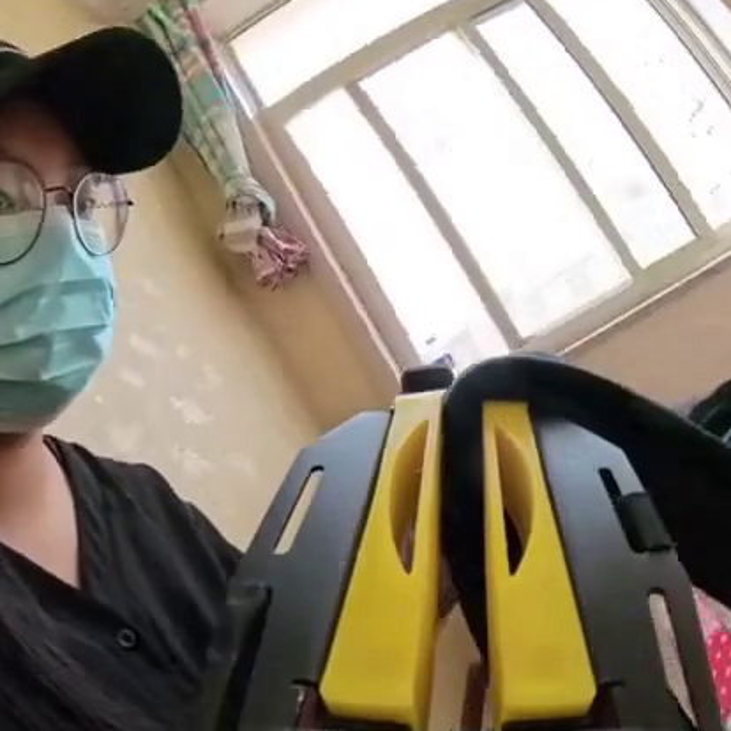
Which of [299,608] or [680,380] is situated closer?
[299,608]

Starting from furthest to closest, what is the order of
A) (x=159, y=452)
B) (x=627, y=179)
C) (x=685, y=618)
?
(x=627, y=179) > (x=159, y=452) > (x=685, y=618)

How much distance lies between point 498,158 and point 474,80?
0.37 metres

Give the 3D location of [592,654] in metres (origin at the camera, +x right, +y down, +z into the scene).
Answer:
(0.030, 0.040, 0.055)

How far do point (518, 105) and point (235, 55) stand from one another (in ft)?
4.55

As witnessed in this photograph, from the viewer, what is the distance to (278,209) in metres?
1.87

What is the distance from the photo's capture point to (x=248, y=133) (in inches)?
74.70

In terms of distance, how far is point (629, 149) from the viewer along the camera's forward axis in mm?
1651

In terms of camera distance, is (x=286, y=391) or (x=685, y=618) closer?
(x=685, y=618)

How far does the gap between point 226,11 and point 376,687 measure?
9.019 feet

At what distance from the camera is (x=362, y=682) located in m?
0.06

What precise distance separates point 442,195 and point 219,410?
3.830 feet

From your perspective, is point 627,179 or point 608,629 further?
point 627,179

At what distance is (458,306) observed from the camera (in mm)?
1860

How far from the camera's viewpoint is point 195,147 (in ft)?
5.98

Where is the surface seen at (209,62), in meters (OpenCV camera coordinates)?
(-0.674, -1.227, 1.801)

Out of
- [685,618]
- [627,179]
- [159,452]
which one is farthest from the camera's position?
[627,179]

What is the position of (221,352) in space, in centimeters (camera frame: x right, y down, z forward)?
(-46.5, -4.6, 157.7)

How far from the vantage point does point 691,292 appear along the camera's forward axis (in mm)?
1443

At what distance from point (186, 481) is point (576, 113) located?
187.3 cm

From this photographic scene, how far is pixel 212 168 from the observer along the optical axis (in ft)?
5.87

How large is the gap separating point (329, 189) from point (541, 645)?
6.925ft

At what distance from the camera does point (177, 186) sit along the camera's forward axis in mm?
1833
